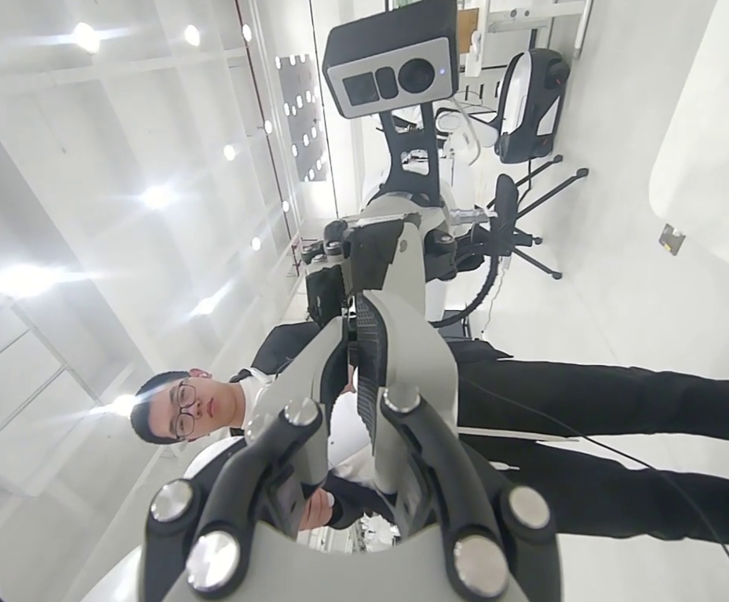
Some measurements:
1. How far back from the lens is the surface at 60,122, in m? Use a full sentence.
The distance between the lens and the surface at 60,122 is 3.051m.
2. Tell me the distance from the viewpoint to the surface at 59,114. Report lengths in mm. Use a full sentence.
The estimated depth of the surface at 59,114 from the camera is 3041mm.
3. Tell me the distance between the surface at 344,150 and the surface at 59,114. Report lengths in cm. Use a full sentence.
The distance separating the surface at 344,150 and the surface at 59,114 is roughly 424.7cm.
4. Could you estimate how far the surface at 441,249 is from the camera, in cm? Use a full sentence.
Relative to the camera, the surface at 441,249 sits at a depth of 20.8cm.
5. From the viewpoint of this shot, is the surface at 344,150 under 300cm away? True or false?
false
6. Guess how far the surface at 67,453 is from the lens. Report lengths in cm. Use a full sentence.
Measured from the camera, the surface at 67,453 is 314.6cm away.
